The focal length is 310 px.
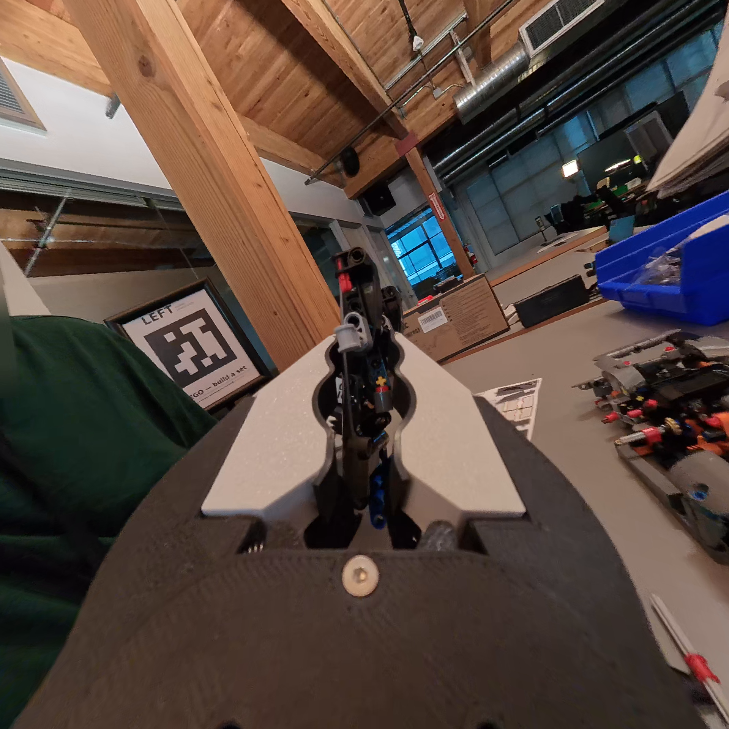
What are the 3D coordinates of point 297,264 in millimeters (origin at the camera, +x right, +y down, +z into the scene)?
(-171, -255, 779)

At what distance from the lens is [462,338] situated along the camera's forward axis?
0.725m

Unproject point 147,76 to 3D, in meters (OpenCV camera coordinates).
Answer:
(-0.480, -0.636, 0.676)

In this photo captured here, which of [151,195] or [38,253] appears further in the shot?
[38,253]

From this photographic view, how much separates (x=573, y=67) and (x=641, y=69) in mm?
1841

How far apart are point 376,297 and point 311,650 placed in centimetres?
11.0

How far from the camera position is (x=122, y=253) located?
353.3 centimetres

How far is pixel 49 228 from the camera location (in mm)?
2622

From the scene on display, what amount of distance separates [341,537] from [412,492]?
24.3 cm

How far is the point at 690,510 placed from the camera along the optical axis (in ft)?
0.526

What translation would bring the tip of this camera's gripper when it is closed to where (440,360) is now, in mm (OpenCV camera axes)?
(185, 5, 594)

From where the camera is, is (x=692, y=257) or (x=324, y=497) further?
(x=692, y=257)

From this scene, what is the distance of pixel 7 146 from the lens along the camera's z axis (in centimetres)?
148.2

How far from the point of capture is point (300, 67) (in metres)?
3.026

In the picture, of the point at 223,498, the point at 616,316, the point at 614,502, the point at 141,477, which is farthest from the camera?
the point at 616,316

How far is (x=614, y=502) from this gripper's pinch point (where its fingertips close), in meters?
0.213

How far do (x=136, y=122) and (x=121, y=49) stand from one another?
0.427 ft

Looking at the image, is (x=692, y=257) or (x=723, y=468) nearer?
(x=723, y=468)

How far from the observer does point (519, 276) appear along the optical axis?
1.552m

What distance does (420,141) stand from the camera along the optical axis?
4.564 metres

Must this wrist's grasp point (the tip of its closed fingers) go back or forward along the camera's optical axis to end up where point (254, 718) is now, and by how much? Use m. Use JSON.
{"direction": "back", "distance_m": 0.116}

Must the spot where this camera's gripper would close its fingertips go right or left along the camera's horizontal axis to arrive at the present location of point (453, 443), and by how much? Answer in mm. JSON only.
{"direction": "right", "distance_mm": 22}

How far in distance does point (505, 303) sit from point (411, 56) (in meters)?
4.384

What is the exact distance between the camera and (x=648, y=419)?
23.3cm

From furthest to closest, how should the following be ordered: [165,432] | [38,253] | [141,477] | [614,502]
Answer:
[38,253] > [165,432] > [141,477] > [614,502]

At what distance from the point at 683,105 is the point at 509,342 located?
709.7cm

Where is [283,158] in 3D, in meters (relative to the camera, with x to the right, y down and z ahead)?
(-0.962, -2.460, 3.646)
